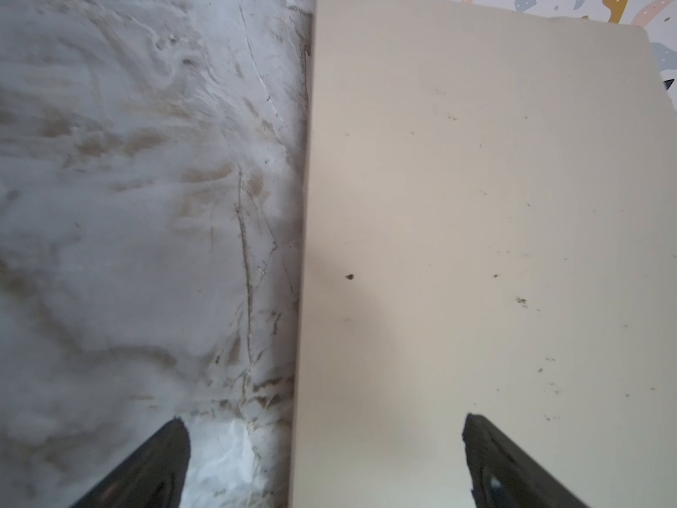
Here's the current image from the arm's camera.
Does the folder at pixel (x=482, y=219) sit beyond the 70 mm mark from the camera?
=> yes
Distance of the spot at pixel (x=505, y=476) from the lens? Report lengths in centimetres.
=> about 7 cm
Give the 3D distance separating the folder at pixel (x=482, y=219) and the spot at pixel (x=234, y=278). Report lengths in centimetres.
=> about 13 cm
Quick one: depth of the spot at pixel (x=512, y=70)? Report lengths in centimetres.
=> about 21 cm
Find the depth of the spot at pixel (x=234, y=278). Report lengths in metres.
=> about 0.14 m
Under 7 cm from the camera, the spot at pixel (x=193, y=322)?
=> no
